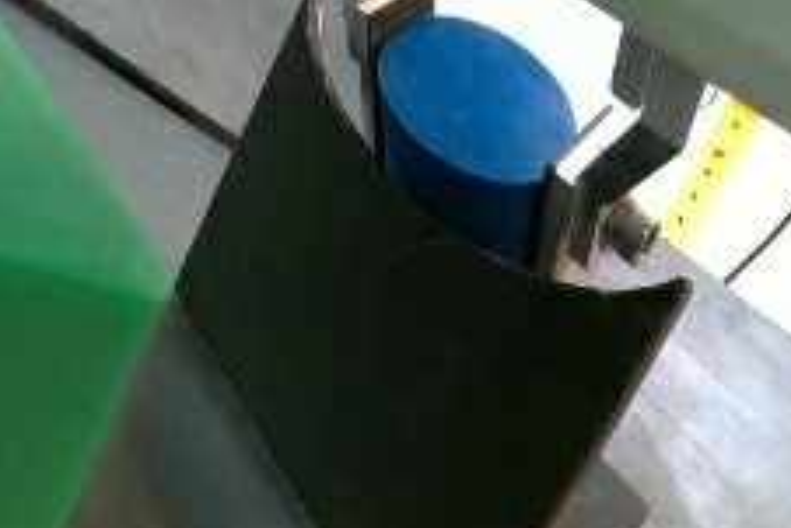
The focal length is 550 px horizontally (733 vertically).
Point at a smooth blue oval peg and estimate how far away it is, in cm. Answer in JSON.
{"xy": [474, 120], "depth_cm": 11.8}
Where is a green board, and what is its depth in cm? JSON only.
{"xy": [82, 288], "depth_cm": 13.0}
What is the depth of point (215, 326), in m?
0.152
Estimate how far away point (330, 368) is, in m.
0.129
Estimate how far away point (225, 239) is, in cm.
15.5
